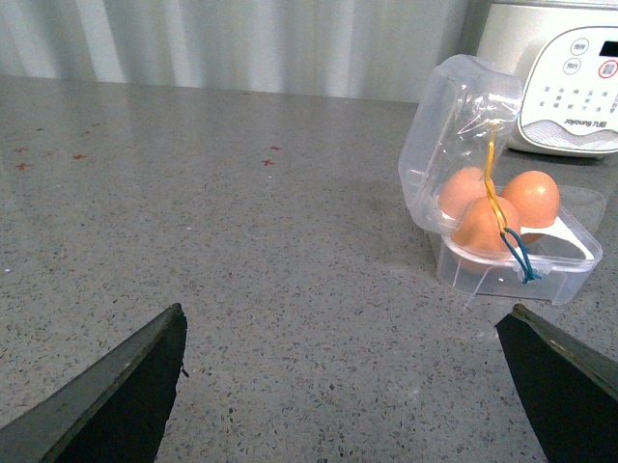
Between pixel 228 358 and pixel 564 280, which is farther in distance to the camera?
pixel 564 280

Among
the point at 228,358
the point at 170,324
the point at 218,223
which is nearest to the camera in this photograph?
the point at 170,324

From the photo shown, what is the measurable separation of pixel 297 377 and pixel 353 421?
0.035 metres

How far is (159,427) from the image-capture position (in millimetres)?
87

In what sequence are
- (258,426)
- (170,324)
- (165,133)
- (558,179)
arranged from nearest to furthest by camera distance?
1. (170,324)
2. (258,426)
3. (558,179)
4. (165,133)

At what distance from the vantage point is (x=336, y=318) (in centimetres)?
23.6

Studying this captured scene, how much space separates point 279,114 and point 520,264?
18.38 inches

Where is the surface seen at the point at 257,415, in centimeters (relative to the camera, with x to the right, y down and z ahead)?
(-2.4, 8.4, 18.0)

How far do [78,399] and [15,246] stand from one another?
27.8 centimetres

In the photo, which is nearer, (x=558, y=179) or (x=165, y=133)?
(x=558, y=179)

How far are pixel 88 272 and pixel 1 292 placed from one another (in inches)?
1.93

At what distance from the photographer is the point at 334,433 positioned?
175 mm

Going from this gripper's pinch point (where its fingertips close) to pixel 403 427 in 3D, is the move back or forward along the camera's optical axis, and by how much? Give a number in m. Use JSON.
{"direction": "forward", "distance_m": 0.077}

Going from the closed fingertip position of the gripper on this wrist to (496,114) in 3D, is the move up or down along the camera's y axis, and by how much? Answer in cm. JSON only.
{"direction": "up", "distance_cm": 9.0}

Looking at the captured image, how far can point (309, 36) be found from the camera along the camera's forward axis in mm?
682

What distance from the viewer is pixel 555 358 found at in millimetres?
81

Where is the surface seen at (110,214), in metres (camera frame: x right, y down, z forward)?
(-0.168, -0.019, 0.325)

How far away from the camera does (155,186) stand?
37.2 cm

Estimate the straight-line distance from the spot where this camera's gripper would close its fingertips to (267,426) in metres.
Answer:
0.103

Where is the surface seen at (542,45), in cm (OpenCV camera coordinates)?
(26.1, -21.5, 42.6)

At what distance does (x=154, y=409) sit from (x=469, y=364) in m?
0.180

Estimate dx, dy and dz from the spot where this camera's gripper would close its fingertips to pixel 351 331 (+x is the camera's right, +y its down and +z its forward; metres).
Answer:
(0.017, 0.034, 0.126)

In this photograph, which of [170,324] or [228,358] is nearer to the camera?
[170,324]

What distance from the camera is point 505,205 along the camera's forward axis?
0.813 ft

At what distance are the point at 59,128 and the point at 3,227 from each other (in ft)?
0.827

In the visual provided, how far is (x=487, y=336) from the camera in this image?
0.230m

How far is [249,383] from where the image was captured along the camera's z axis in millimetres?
195
